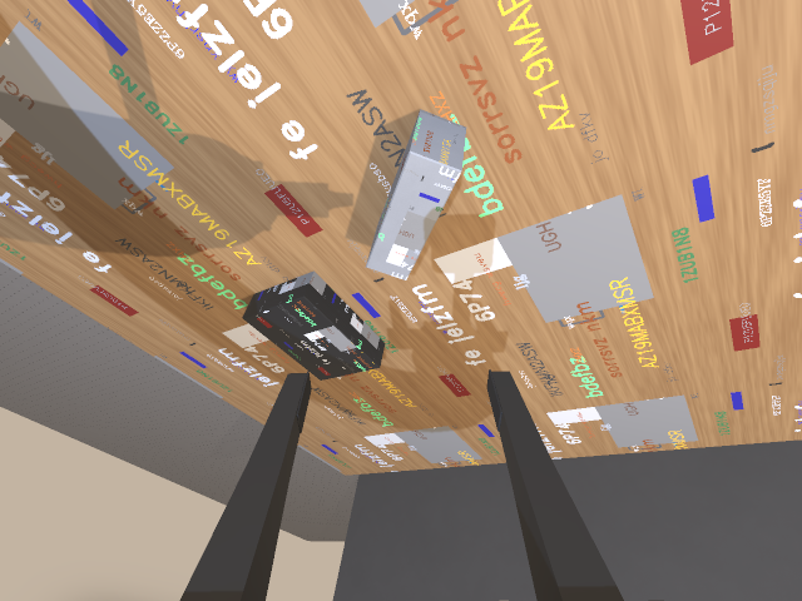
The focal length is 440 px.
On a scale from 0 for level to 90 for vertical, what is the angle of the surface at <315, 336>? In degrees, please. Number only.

0

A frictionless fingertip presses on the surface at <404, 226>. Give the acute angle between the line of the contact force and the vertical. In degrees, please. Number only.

0

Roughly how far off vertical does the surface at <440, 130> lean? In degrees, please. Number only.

0

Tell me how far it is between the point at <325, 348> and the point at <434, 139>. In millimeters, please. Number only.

235

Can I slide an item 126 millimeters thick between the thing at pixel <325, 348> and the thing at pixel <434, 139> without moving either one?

No.

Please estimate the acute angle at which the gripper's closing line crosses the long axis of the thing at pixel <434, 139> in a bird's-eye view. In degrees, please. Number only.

72

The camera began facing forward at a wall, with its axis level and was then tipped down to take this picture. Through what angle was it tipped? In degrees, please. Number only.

40

